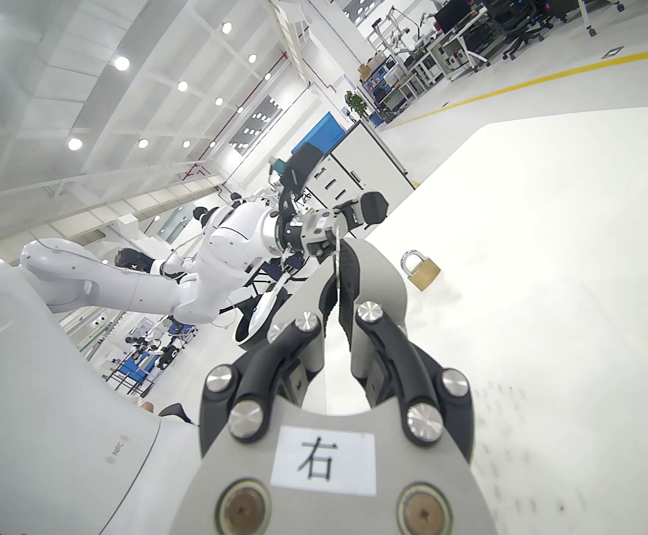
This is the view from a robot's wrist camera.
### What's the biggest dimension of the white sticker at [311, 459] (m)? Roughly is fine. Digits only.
0.02

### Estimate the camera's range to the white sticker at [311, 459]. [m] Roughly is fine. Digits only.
0.05

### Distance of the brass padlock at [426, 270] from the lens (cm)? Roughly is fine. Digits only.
36

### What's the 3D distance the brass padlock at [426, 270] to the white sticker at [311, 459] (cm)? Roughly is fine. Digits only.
34

